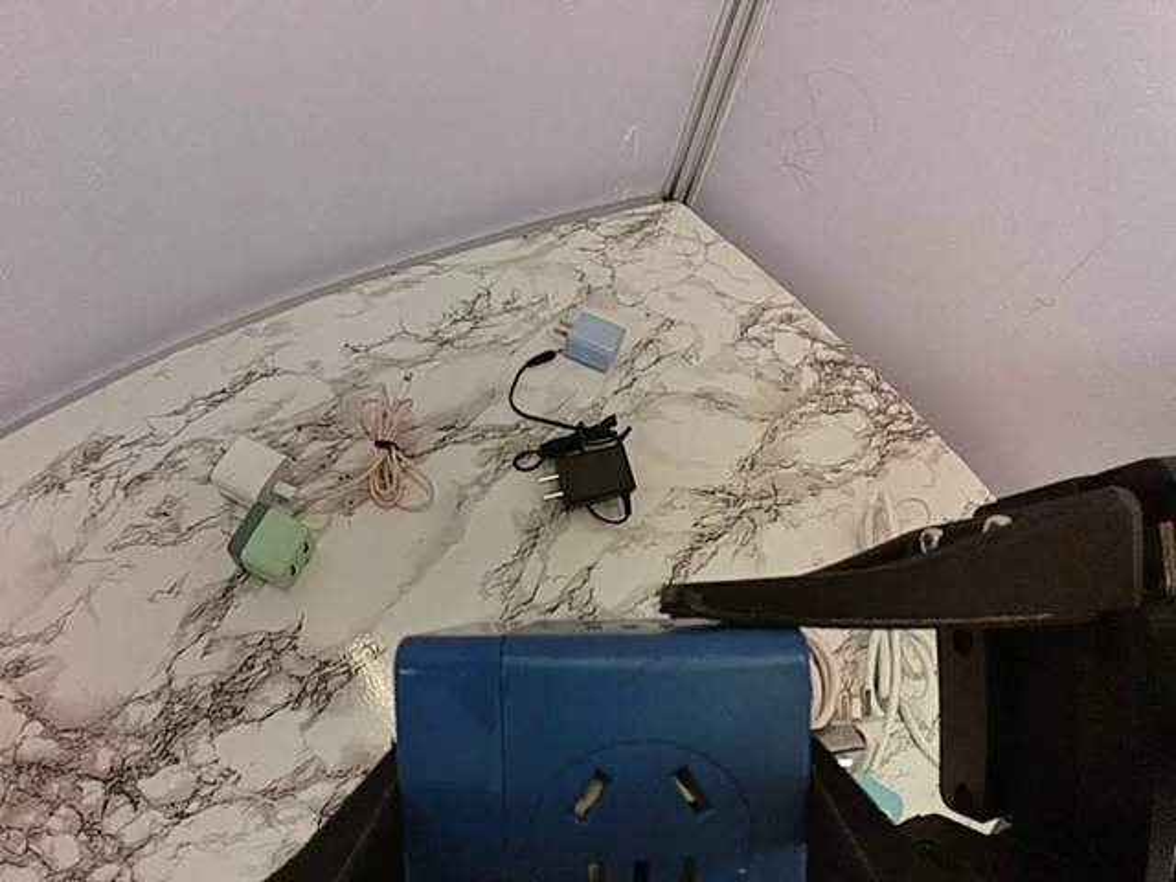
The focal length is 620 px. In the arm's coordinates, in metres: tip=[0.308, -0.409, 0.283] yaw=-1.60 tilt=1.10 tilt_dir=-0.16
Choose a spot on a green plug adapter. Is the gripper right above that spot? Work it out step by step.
Green plug adapter: at (271, 546)
Spot straight below the gripper: (605, 776)
Error right in the picture ≈ -0.155 m
Error up in the picture ≈ 0.155 m
Picture right, in the arm's axes = (cos(yaw), sin(yaw)) = (cos(-1.60), sin(-1.60)) = (-0.029, -1.000)
Picture up, in the arm's axes = (-sin(yaw), cos(yaw)) = (1.000, -0.029)
Move = error right × picture right + error up × picture up = -0.155 × (-0.029, -1.000) + 0.155 × (1.000, -0.029) = (0.159, 0.151) m
New position = tip + move = (0.308, -0.409) + (0.159, 0.151) = (0.467, -0.258) m
Length of the move = √(0.159² + 0.151²) = 0.219 m
Lined up (within 0.02 m)? 0.219 ≥ 0.02, so no
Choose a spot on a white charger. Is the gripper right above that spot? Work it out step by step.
White charger: at (250, 473)
Spot straight below the gripper: (605, 776)
Error right in the picture ≈ -0.184 m
Error up in the picture ≈ 0.205 m
Picture right, in the arm's axes = (cos(yaw), sin(yaw)) = (cos(-1.60), sin(-1.60)) = (-0.029, -1.000)
Picture up, in the arm's axes = (-sin(yaw), cos(yaw)) = (1.000, -0.029)
Move = error right × picture right + error up × picture up = -0.184 × (-0.029, -1.000) + 0.205 × (1.000, -0.029) = (0.210, 0.178) m
New position = tip + move = (0.308, -0.409) + (0.210, 0.178) = (0.518, -0.231) m
Length of the move = √(0.210² + 0.178²) = 0.275 m
Lined up (within 0.02 m)? 0.275 ≥ 0.02, so no
